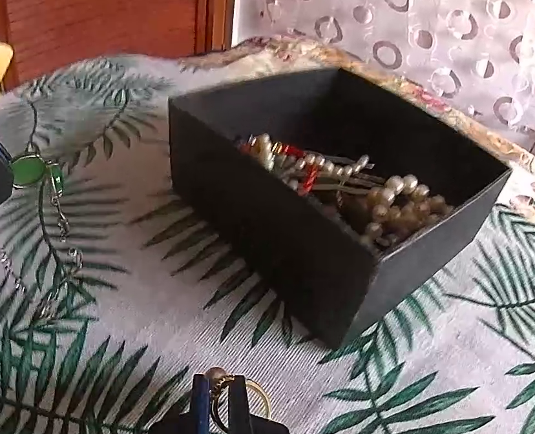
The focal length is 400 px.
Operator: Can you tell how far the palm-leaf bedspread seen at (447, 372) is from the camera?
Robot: 150mm
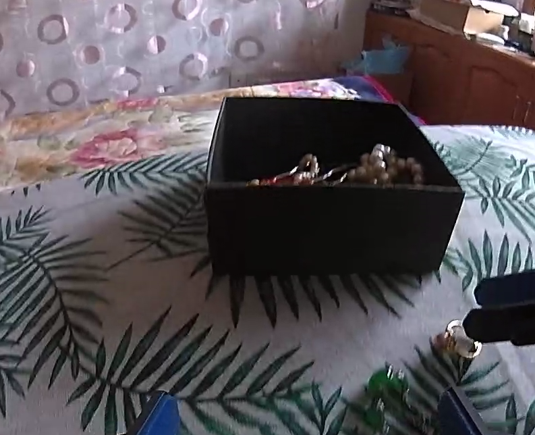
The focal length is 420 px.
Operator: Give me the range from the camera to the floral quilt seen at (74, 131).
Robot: 1151mm
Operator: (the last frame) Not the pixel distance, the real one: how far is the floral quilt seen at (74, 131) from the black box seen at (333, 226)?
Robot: 1169mm
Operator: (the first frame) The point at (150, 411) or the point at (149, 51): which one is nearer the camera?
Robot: The point at (150, 411)
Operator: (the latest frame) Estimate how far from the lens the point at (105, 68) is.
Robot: 1810mm
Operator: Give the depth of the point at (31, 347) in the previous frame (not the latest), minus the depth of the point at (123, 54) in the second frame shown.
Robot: -1671mm
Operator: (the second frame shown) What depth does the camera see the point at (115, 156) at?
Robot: 994mm
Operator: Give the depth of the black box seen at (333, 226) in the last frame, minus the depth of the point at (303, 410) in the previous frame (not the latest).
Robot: 70mm
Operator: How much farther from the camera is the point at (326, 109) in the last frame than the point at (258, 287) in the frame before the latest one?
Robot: 119mm
